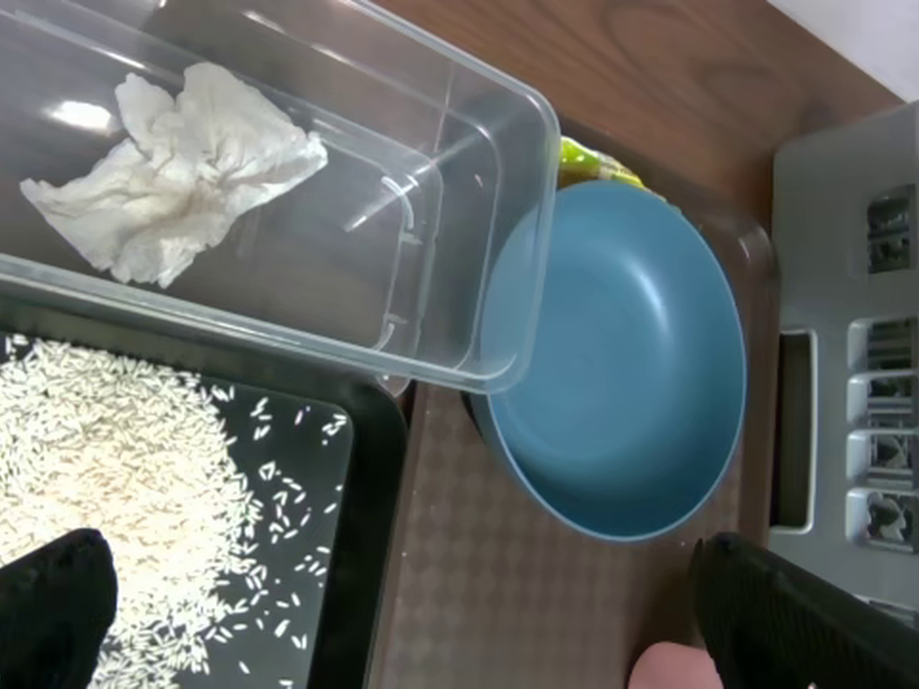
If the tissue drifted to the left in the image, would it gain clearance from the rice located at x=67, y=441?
no
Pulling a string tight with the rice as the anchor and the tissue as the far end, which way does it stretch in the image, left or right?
right
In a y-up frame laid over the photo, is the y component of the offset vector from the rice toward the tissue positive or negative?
positive
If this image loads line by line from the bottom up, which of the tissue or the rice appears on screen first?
the rice
